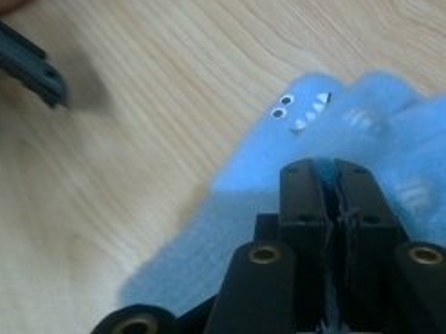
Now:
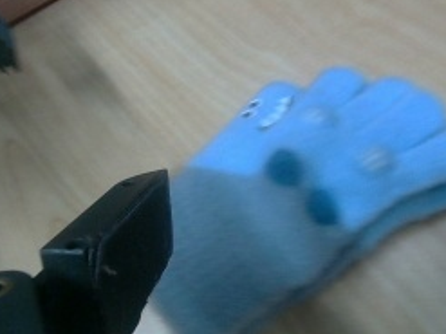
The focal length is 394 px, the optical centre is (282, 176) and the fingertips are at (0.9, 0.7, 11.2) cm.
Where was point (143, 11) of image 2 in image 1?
out of view
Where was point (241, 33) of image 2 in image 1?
[273, 26]
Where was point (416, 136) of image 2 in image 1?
out of view
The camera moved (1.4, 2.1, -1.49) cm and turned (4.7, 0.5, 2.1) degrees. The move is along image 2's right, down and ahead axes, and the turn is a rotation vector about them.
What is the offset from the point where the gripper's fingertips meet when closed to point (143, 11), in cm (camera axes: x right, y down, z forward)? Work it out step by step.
Match in image 1: out of view, so can't triangulate
Depth ≈ 23.3 cm
Right of the camera = (x − centre x) × depth ÷ focal length = (143 − 282) × 23.3 ÷ 394 = -8.2 cm
Down from the camera = (y − centre y) × depth ÷ focal length = (11 − 176) × 23.3 ÷ 394 = -9.8 cm
From the fingertips = (right, down, depth) − fingertips = (-8.2, -9.8, 23.3) − (0.9, 0.7, 11.2) = (-9.1, -10.5, 12.1) cm
If I closed now, would that point be between the fingertips? no
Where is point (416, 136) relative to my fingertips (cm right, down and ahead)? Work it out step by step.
Match in image 1: out of view, so can't triangulate
Depth ≈ 14.6 cm
Right of the camera = (x − centre x) × depth ÷ focal length = (416 − 282) × 14.6 ÷ 394 = 5.0 cm
Down from the camera = (y − centre y) × depth ÷ focal length = (136 − 176) × 14.6 ÷ 394 = -1.5 cm
From the fingertips = (right, down, depth) − fingertips = (5.0, -1.5, 14.6) − (0.9, 0.7, 11.2) = (4.1, -2.2, 3.4) cm
If I closed now, would that point be between the fingertips? no
